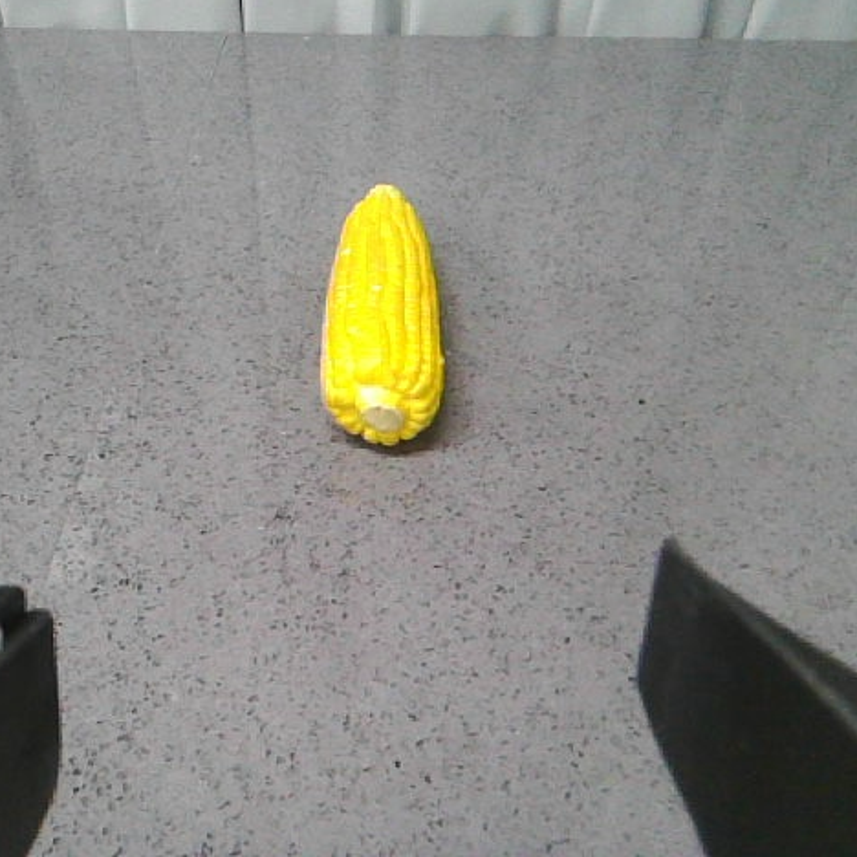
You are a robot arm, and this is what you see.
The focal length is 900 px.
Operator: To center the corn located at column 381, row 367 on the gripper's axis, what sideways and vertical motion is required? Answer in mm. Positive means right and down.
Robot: 17, 42
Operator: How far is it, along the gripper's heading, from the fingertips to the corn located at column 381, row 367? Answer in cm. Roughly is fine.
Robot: 24
